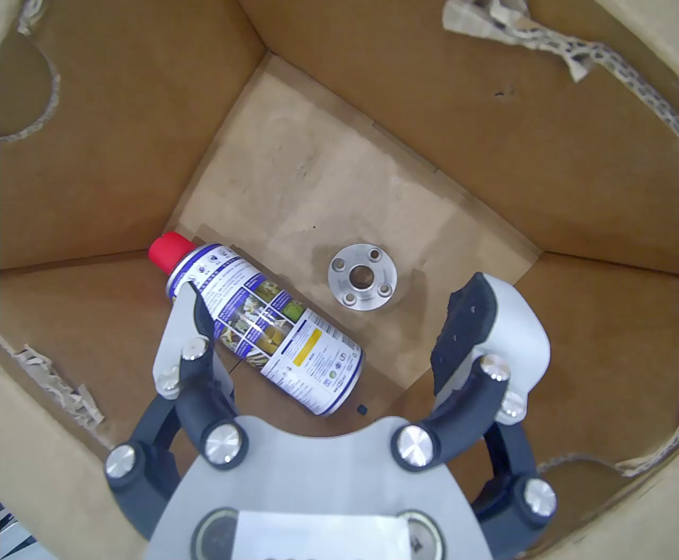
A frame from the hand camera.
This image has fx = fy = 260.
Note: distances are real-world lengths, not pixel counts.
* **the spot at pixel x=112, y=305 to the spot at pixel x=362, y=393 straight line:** 8.7 inches
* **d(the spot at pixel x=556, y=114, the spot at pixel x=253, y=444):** 5.6 inches
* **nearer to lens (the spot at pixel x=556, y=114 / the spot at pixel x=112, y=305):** the spot at pixel x=556, y=114
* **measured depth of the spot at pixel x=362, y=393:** 9.8 inches
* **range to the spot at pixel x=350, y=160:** 8.3 inches
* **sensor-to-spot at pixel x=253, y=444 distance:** 2.4 inches
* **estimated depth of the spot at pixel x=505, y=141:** 4.5 inches
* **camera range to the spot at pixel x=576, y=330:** 5.3 inches
